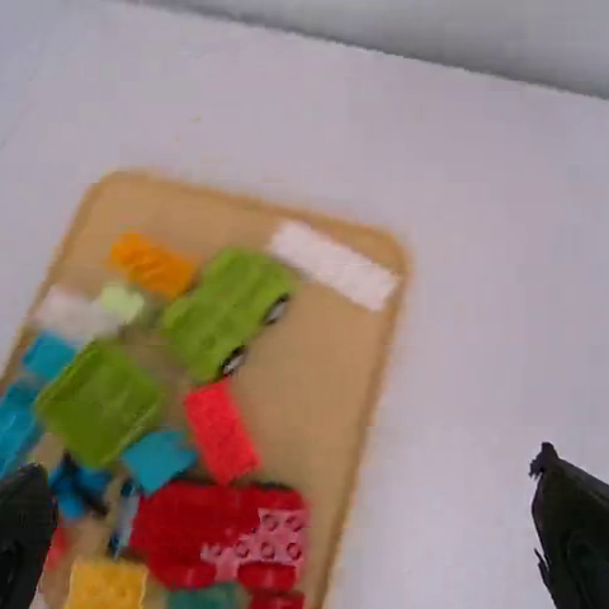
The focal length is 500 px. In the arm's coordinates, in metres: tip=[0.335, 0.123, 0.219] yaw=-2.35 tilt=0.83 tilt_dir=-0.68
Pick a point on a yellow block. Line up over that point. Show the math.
Yellow block: at (107, 586)
Where the gripper would land: (334, 498)
Offset right in the picture: about -0.140 m
Offset up in the picture: about -0.051 m
Picture right, in the arm's axes = (cos(yaw), sin(yaw)) = (cos(-2.35), sin(-2.35)) = (-0.703, -0.711)
Picture up, in the arm's axes = (-sin(yaw), cos(yaw)) = (0.711, -0.703)
Move = offset right * picture right + offset up * picture up = -0.140 * (-0.703, -0.711) + (-0.051) * (0.711, -0.703) = (0.062, 0.135) m
Target = tip + move = (0.335, 0.123) + (0.062, 0.135) = (0.397, 0.258) m
Distance to move = sqrt(0.062^2 + 0.135^2) = 0.149 m
Lined up to begin with (within 0.02 m)? 0.149 >= 0.02, so no
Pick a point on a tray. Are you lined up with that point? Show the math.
Tray: at (320, 369)
Where the gripper would land: (334, 498)
Offset right in the picture: about -0.007 m
Offset up in the picture: about 0.086 m
Picture right, in the arm's axes = (cos(yaw), sin(yaw)) = (cos(-2.35), sin(-2.35)) = (-0.703, -0.711)
Picture up, in the arm's axes = (-sin(yaw), cos(yaw)) = (0.711, -0.703)
Move = offset right * picture right + offset up * picture up = -0.007 * (-0.703, -0.711) + 0.086 * (0.711, -0.703) = (0.066, -0.055) m
Target = tip + move = (0.335, 0.123) + (0.066, -0.055) = (0.401, 0.068) m
Distance to move = sqrt(0.066^2 + (-0.055)^2) = 0.086 m
Lined up (within 0.02 m)? 0.086 >= 0.02, so no
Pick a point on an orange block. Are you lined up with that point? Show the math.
Orange block: at (151, 265)
Where the gripper would land: (334, 498)
Offset right in the picture: about -0.127 m
Offset up in the picture: about 0.160 m
Picture right, in the arm's axes = (cos(yaw), sin(yaw)) = (cos(-2.35), sin(-2.35)) = (-0.703, -0.711)
Picture up, in the arm's axes = (-sin(yaw), cos(yaw)) = (0.711, -0.703)
Move = offset right * picture right + offset up * picture up = -0.127 * (-0.703, -0.711) + 0.160 * (0.711, -0.703) = (0.203, -0.022) m
Target = tip + move = (0.335, 0.123) + (0.203, -0.022) = (0.538, 0.101) m
Distance to move = sqrt(0.203^2 + (-0.022)^2) = 0.204 m
Lined up (within 0.02 m)? 0.204 >= 0.02, so no
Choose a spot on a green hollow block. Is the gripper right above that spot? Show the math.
Green hollow block: at (102, 404)
Where the gripper would land: (334, 498)
Offset right in the picture: about -0.150 m
Offset up in the picture: about 0.058 m
Picture right, in the arm's axes = (cos(yaw), sin(yaw)) = (cos(-2.35), sin(-2.35)) = (-0.703, -0.711)
Picture up, in the arm's axes = (-sin(yaw), cos(yaw)) = (0.711, -0.703)
Move = offset right * picture right + offset up * picture up = -0.150 * (-0.703, -0.711) + 0.058 * (0.711, -0.703) = (0.147, 0.066) m
Target = tip + move = (0.335, 0.123) + (0.147, 0.066) = (0.482, 0.189) m
Distance to move = sqrt(0.147^2 + 0.066^2) = 0.161 m
Lined up (within 0.02 m)? 0.161 >= 0.02, so no
